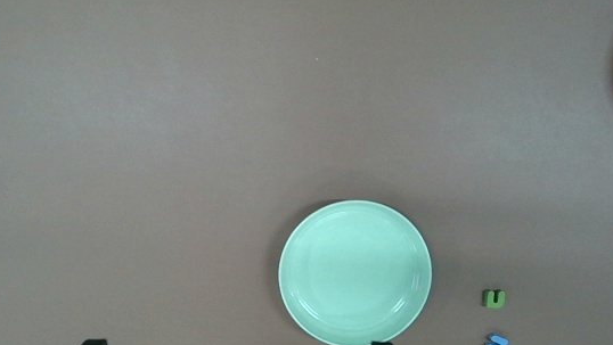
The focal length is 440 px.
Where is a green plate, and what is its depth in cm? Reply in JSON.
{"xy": [356, 271], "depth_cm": 60.2}
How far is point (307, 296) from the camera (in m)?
0.606
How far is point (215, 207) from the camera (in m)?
0.604
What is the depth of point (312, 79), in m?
0.583
